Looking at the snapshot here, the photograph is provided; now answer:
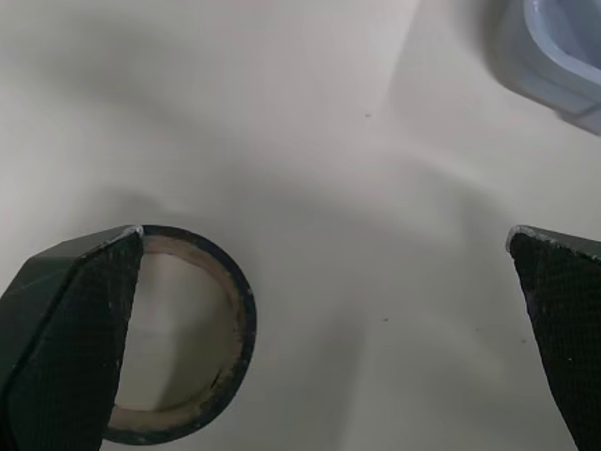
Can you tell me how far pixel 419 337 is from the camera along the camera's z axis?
0.116 metres

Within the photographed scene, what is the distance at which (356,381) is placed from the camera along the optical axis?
0.112 metres

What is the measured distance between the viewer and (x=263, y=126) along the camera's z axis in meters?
0.121

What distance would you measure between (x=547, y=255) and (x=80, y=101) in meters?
0.098

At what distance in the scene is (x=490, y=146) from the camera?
0.419ft

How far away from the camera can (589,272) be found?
80mm

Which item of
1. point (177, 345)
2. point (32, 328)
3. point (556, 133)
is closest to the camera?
point (32, 328)

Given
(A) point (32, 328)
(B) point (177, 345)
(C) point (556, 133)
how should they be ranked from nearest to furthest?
(A) point (32, 328), (B) point (177, 345), (C) point (556, 133)

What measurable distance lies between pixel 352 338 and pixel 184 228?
42 mm

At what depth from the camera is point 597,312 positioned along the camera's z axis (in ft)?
0.255

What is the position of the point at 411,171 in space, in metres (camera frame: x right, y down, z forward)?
(0.025, -0.012, 0.124)

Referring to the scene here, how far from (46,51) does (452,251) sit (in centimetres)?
10.1

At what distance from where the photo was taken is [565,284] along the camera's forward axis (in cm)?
8.7

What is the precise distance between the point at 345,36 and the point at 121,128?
56 mm

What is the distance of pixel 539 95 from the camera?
0.128 metres

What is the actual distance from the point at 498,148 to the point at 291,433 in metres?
0.079

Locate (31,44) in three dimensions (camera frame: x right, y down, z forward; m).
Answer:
(-0.060, -0.040, 0.117)

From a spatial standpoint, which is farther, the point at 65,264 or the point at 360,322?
the point at 360,322

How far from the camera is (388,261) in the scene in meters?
0.119

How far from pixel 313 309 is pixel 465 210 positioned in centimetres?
4.2

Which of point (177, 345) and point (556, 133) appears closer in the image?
point (177, 345)

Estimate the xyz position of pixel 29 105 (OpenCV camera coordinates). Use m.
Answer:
(-0.059, -0.026, 0.114)

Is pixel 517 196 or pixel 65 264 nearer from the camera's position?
pixel 65 264
